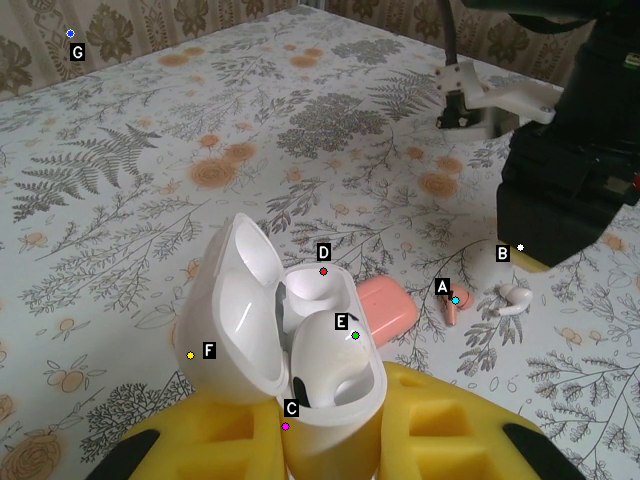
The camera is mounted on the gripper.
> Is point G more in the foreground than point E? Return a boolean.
False
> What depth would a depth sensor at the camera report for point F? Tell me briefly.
Around 63 mm.
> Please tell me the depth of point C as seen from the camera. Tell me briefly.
About 68 mm from the camera.
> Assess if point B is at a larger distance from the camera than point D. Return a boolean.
True
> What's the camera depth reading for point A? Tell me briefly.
Roughly 282 mm.
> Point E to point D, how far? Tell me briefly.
43 mm or so.
